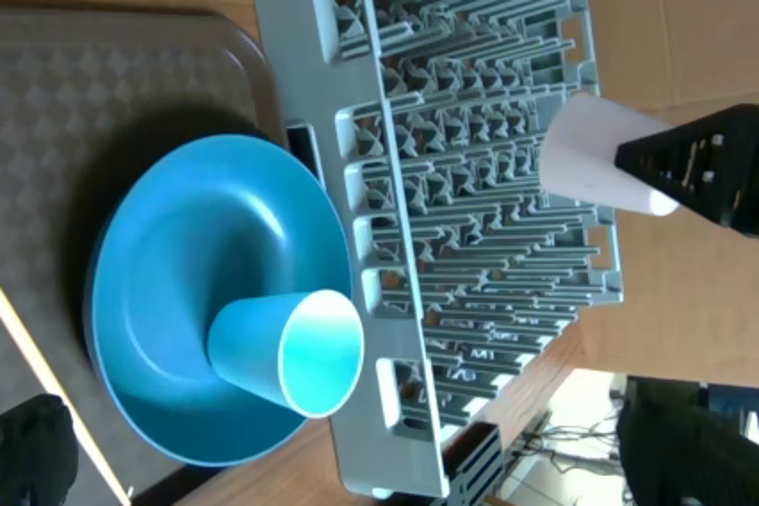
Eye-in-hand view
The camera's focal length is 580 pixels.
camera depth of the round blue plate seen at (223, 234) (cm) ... 40.2
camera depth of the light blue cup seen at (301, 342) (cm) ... 39.0
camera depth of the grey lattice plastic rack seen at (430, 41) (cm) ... 54.8
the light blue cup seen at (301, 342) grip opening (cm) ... 6.4
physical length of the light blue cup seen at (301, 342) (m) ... 0.099
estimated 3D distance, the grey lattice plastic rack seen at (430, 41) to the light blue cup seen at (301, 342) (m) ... 0.317
